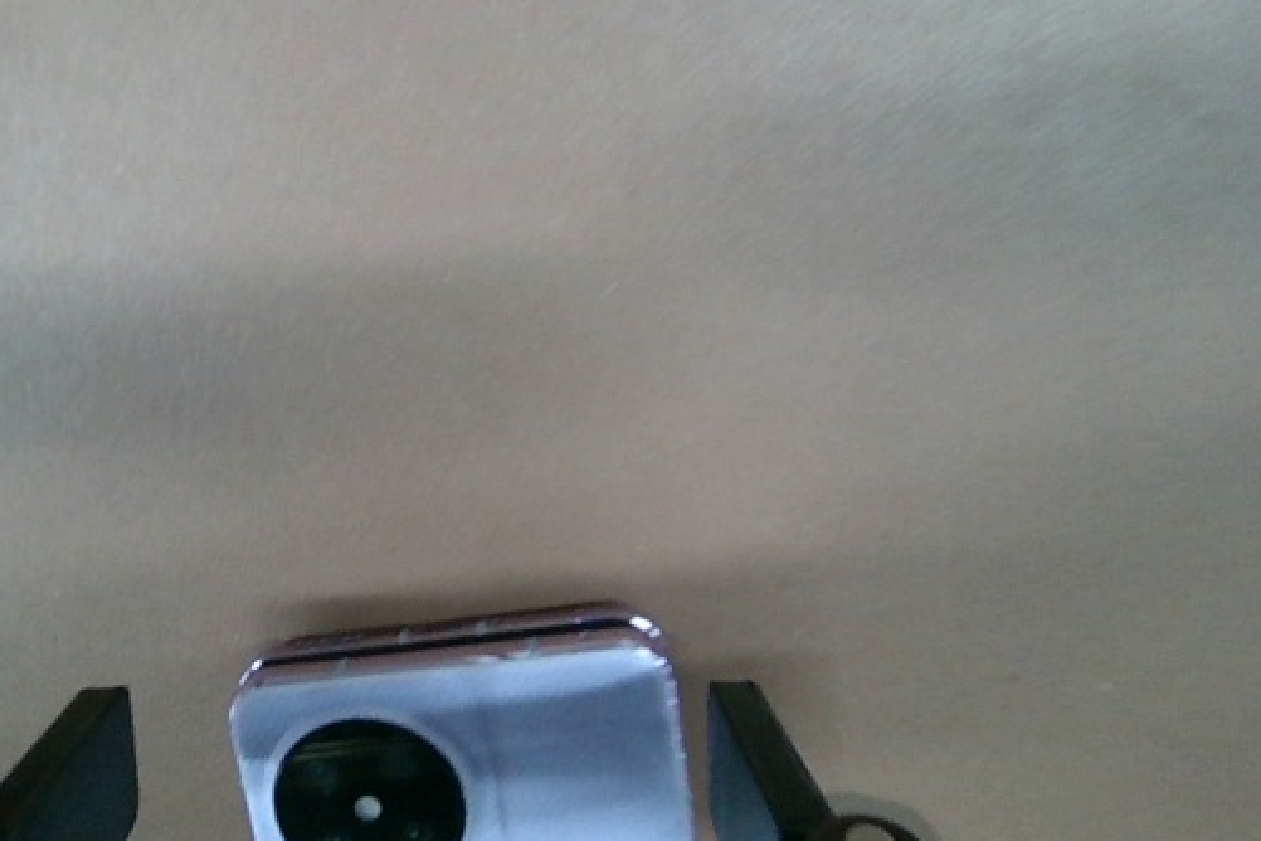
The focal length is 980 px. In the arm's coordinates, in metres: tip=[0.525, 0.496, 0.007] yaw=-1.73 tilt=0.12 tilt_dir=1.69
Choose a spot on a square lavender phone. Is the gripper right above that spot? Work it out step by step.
Square lavender phone: at (479, 786)
Going straight down, the gripper lands at: (422, 701)
Gap right in the image ~ 0.010 m
Gap up in the image ~ -0.008 m
Image right, in the arm's axes = (cos(yaw), sin(yaw)) = (cos(-1.73), sin(-1.73)) = (-0.159, -0.987)
Image up, in the arm's axes = (-sin(yaw), cos(yaw)) = (0.987, -0.159)
Move = gap right * image right + gap up * image up = 0.010 * (-0.159, -0.987) + (-0.008) * (0.987, -0.159) = (-0.009, -0.009) m
New position = tip + move = (0.525, 0.496) + (-0.009, -0.009) = (0.516, 0.487) m
Distance to move = sqrt((-0.009)**2 + (-0.009)**2) = 0.013 m
Lined up (within 0.02 m)? 0.013 < 0.02, so yes
